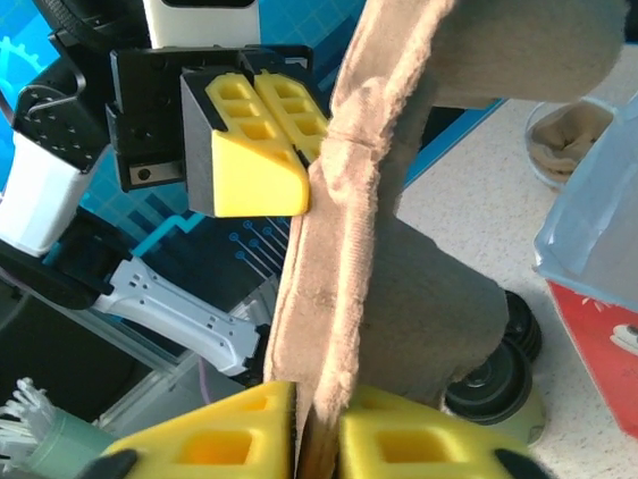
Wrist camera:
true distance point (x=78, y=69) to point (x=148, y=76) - 11 cm.
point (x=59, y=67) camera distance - 28 cm.
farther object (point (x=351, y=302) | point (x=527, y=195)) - Point (x=527, y=195).
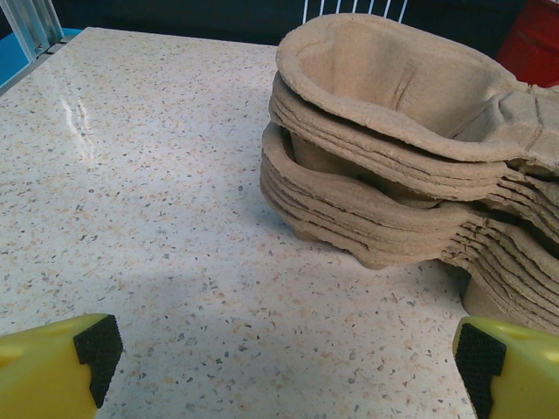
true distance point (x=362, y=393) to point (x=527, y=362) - 10 cm.
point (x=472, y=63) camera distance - 17 cm.
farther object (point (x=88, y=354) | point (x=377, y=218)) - Point (x=377, y=218).
